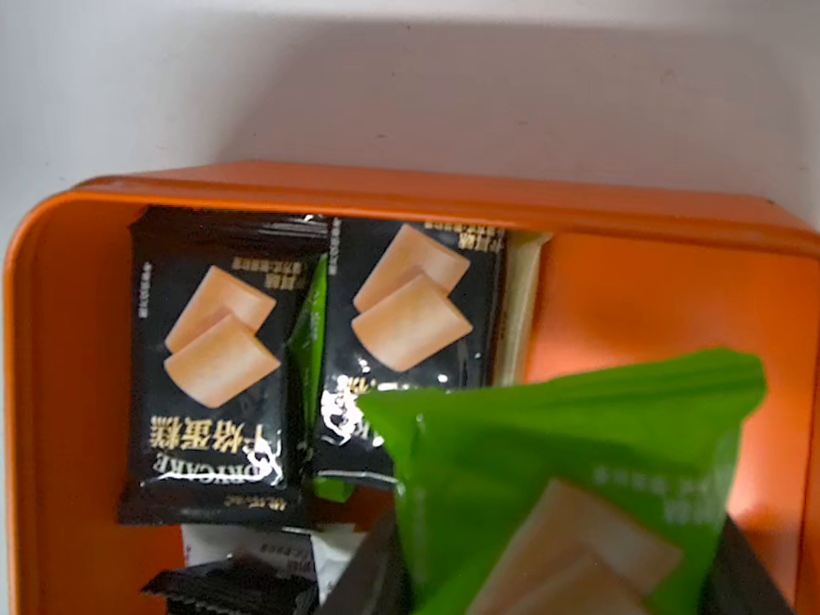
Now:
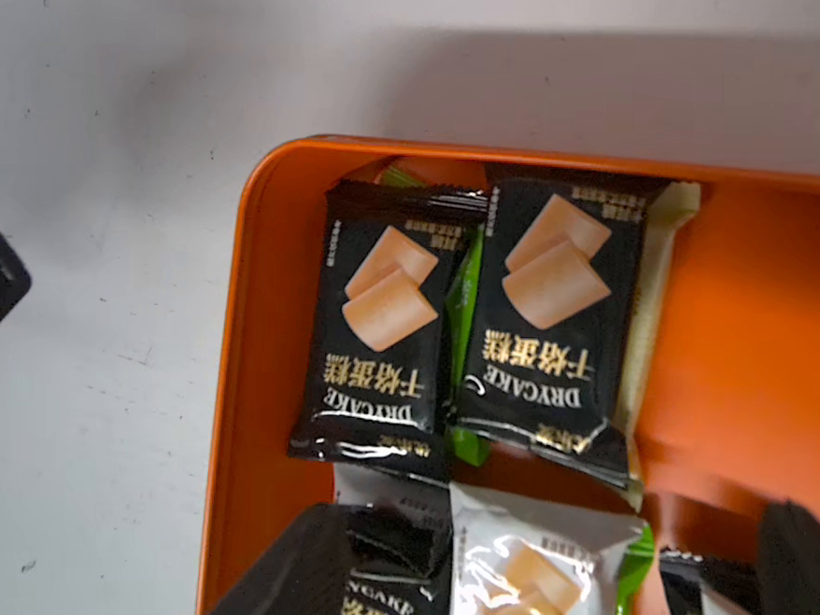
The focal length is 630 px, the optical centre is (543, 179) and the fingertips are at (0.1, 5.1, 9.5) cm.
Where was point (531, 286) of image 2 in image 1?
[385, 327]
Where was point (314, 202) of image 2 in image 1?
[113, 243]
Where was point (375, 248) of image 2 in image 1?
[198, 294]
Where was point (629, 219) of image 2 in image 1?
[488, 249]
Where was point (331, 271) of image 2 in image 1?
[145, 322]
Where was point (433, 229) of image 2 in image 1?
[267, 267]
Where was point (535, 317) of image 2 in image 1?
[391, 359]
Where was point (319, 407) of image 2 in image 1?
[149, 474]
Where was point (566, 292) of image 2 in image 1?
[424, 331]
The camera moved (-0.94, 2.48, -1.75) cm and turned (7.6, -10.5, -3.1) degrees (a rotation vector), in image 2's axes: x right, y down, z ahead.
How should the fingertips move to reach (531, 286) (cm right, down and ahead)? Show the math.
Same point in image 1: (385, 327)
Lens distortion: small
Without the rotation = (385, 327) rotated by (-7.6, 10.5, 3.1) degrees = (490, 407)
Parallax in y = 407 − 286 = 121 px
Pixels from centre = 407 − 179 = 228 px
Depth = (focal length × move down − pixels from centre × move ahead) / parallax = (630 × 2.48 − 228 × (-1.75)) / 121 = (1562.4 − (-399)) / 121 = 1961.4 / 121 = 16.2 cm
Right of the camera ≈ -0.3 cm
Down from the camera ≈ 2.6 cm
From the fingertips = (right, down, depth) − fingertips = (-0.3, 2.6, 16.2) − (0.1, 5.1, 9.5) = (-0.4, -2.5, 6.7) cm
Would closing now pinch that exact spot? no
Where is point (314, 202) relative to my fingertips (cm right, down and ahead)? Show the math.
Same point in image 1: (113, 243)
Lens distortion: small
Without the rotation = (113, 243) rotated by (-7.6, 10.5, 3.1) degrees = (254, 300)
Parallax in y = 300 − 202 = 98 px
Pixels from centre = 300 − 179 = 121 px
Depth = (focal length × move down − pixels from centre × move ahead) / parallax = (630 × 2.48 − 121 × (-1.75)) / 98 = (1562.4 − (-211.75)) / 98 = 1774.15 / 98 = 18.1 cm
Right of the camera = (x − centre x) × depth / focal length = (314 − 543) × 18.1 / 630 = -6.6 cm
Down from the camera = (y − centre y) × depth / focal length = (202 − 179) × 18.1 / 630 = 0.7 cm
From the fingertips = (right, down, depth) − fingertips = (-6.6, 0.7, 18.1) − (0.1, 5.1, 9.5) = (-6.7, -4.4, 8.6) cm
Would closing now pinch that exact spot? no
